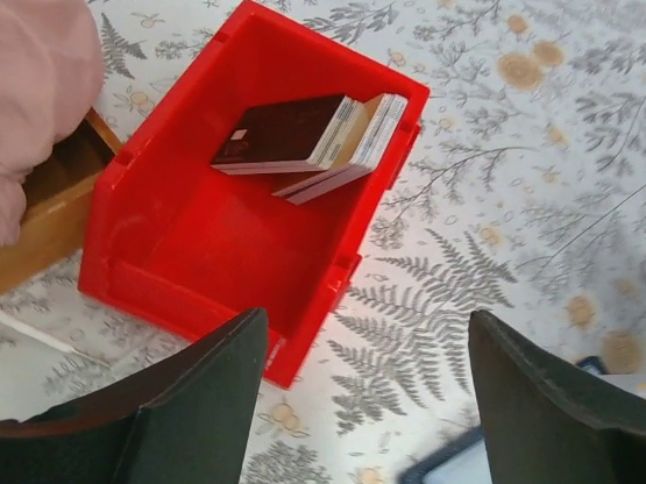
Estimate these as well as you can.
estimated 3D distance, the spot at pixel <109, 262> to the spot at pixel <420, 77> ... 26.6 cm
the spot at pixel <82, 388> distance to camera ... 27.3 cm
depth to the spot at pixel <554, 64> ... 42.1 cm
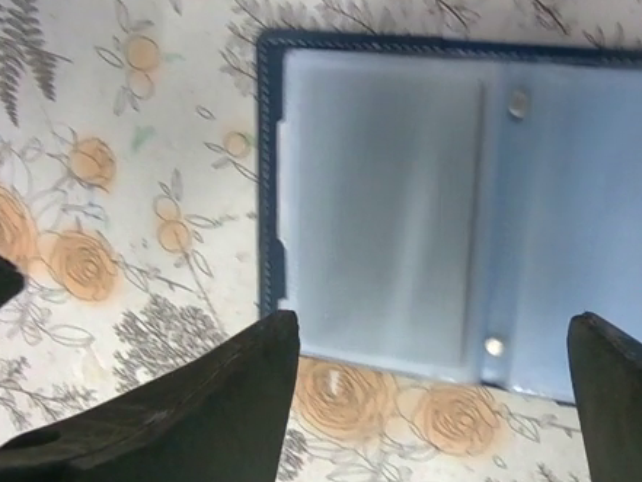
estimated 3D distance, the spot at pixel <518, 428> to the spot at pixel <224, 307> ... 10.9 cm
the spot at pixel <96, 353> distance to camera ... 25.8 cm
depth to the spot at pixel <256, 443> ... 12.0 cm
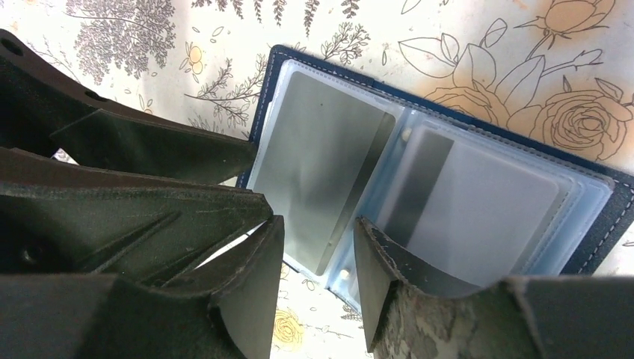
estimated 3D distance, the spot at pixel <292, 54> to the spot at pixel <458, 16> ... 7.7 cm
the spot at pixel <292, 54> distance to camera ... 16.0 cm
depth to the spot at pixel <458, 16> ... 12.3 cm
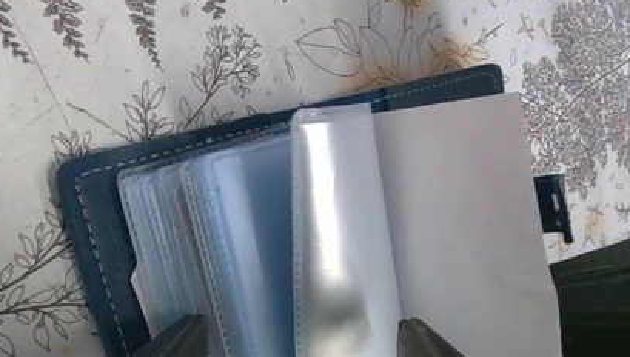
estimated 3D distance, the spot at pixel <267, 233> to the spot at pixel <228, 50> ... 5.1 cm
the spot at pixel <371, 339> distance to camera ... 15.7 cm
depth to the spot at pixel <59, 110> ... 14.0 cm
